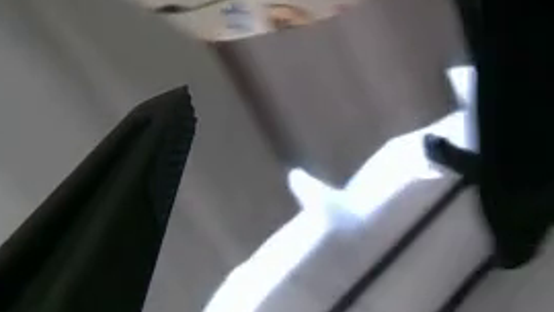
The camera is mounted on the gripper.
1. Compute the depth of pixel (358, 89) in camera coordinates. Give it in cm. Format: JSON
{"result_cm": 120}
2. How far from the camera would you say pixel (3, 91) is (cm)? Format: JSON
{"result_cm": 90}
3. Camera distance of pixel (27, 60) (cm)? Format: JSON
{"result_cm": 91}
4. nearer the camera? pixel (470, 261) or pixel (438, 50)
Format: JSON
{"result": "pixel (470, 261)"}
5. Find the distance between pixel (407, 23) and the camera. Give it in cm. Format: JSON
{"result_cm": 118}
6. Estimate the distance between the camera and pixel (368, 79). Give it in cm. Format: JSON
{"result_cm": 120}
7. Length of the straight line joining pixel (407, 23) and pixel (470, 261) (cm)? Format: JSON
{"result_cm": 45}
8. dist pixel (3, 91) to pixel (27, 60) (cm)? Format: JSON
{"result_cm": 5}
